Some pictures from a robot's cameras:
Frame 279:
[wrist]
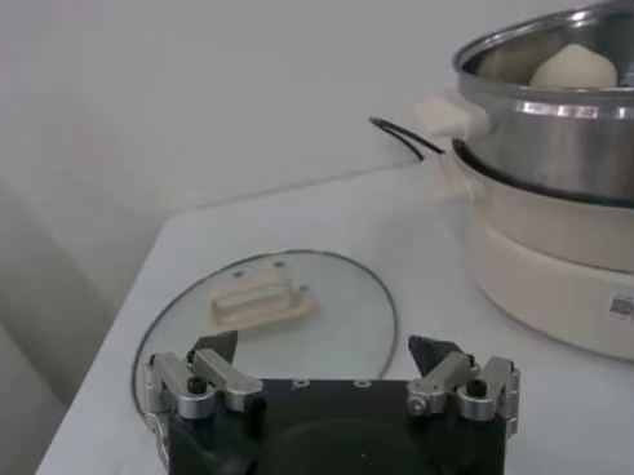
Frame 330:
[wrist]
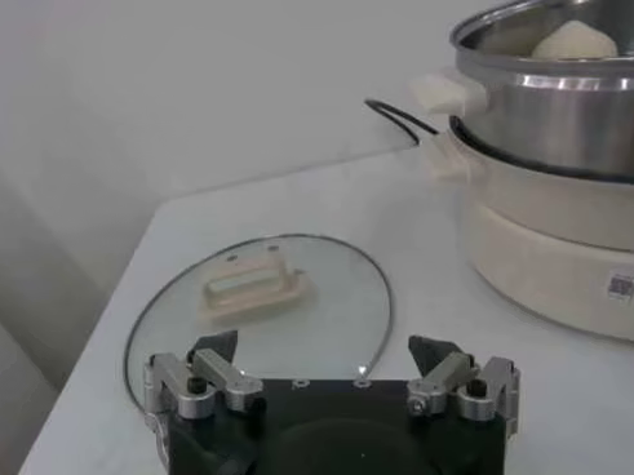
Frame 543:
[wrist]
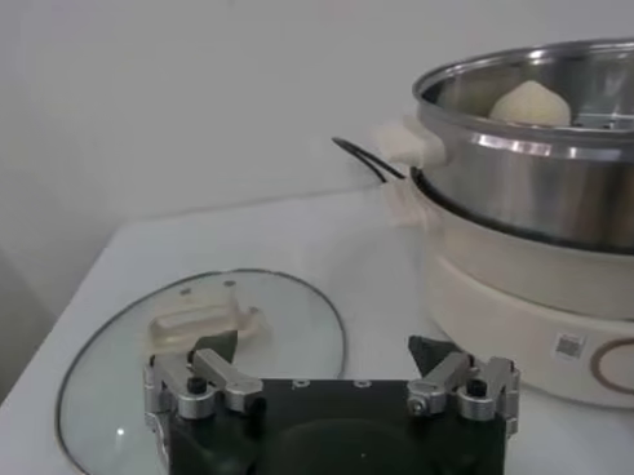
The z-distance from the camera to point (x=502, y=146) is 10.7 inches.
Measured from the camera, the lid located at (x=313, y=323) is 17.5 inches away.
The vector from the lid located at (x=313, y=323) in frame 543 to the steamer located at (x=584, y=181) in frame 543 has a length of 11.0 inches.
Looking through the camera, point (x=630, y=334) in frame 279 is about 12.8 inches away.
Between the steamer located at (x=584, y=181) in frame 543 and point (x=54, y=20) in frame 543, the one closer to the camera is the steamer located at (x=584, y=181) in frame 543.
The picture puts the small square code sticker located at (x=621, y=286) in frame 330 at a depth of 12.2 inches.
